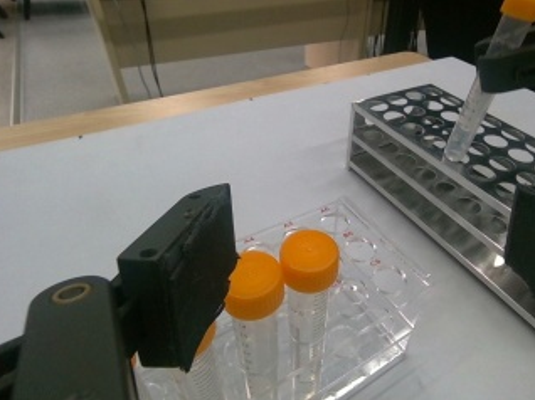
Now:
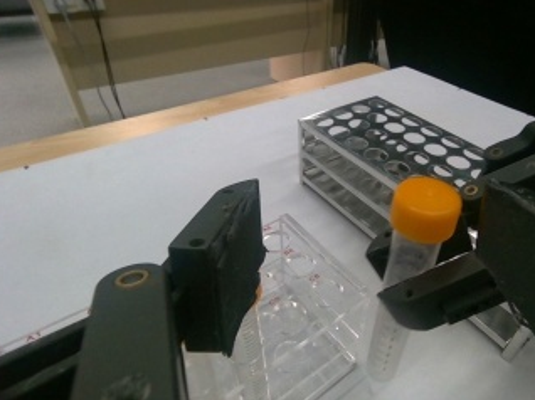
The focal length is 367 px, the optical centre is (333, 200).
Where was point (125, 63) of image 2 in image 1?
[166, 43]
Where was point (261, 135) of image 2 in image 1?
[306, 118]
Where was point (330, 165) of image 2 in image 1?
[381, 151]
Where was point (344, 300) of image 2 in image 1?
[406, 287]
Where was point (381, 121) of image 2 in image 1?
[436, 109]
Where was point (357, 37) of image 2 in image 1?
[397, 27]
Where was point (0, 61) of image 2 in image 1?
[49, 38]
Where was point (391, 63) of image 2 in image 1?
[431, 54]
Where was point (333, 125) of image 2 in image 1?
[388, 110]
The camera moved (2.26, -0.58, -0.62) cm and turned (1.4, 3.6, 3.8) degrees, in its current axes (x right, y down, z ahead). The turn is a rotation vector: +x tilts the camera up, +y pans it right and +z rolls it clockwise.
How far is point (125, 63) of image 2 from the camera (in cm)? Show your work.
Match in image 1: (166, 43)
Lens distortion: small
Corrected for the turn = (166, 43) rotated by (-1.4, -3.6, -3.8) degrees = (129, 61)
Parallax in x = 129 - 125 = 4 px, too small to triangulate
Depth ~ 138.7 cm
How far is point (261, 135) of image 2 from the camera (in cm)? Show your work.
Match in image 1: (306, 118)
Lens distortion: small
Corrected for the turn = (306, 118) rotated by (-1.4, -3.6, -3.8) degrees = (278, 130)
Parallax in x = 278 - 261 = 17 px
Pixels from centre = 278 - 333 = -55 px
Depth = (focal length * move right - pixels from centre * move ahead) / parallax = (367 * 2.26 - (-55) * (-0.62)) / 17 = (829.42 - 34.1) / 17 = 795.32 / 17 = 46.8 cm
